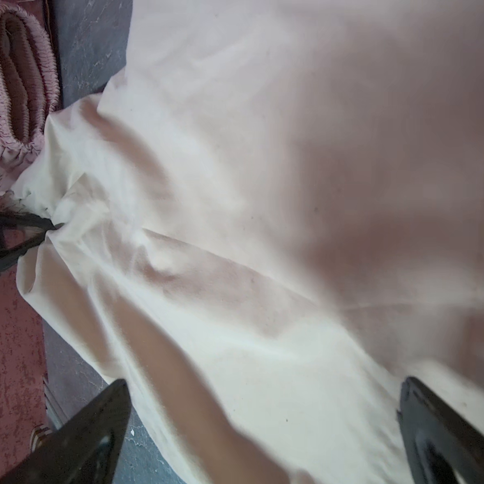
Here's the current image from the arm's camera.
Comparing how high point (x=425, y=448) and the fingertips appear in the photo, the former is lower.
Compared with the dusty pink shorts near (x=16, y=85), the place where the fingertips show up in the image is lower.
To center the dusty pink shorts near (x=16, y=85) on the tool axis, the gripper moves 29cm left and 9cm up.
